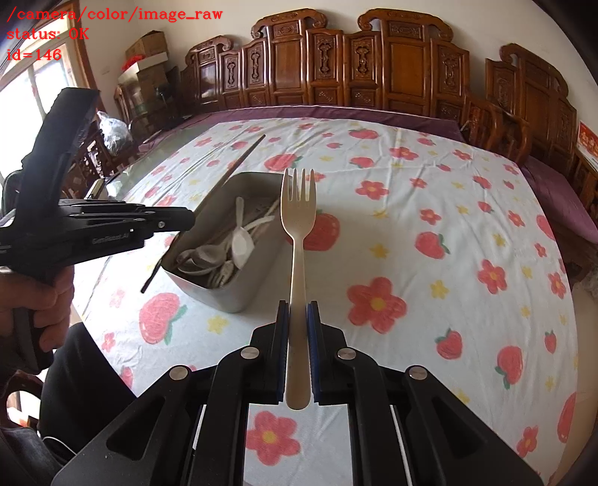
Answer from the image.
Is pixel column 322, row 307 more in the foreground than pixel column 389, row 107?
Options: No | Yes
Yes

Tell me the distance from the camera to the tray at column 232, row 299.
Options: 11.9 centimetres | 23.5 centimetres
23.5 centimetres

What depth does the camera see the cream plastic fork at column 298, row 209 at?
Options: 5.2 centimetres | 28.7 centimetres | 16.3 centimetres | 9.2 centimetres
16.3 centimetres

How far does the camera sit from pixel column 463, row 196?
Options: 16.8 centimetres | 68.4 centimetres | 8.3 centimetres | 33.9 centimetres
33.9 centimetres

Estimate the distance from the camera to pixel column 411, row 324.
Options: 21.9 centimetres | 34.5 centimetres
21.9 centimetres

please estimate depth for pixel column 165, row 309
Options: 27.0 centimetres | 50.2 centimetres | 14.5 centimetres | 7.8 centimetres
27.0 centimetres

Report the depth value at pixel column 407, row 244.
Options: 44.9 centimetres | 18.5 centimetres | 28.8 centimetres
28.8 centimetres

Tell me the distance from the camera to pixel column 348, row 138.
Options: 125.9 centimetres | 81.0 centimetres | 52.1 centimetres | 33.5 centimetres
52.1 centimetres

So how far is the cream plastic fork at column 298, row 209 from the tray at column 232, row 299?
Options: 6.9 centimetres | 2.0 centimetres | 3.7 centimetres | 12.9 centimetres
12.9 centimetres

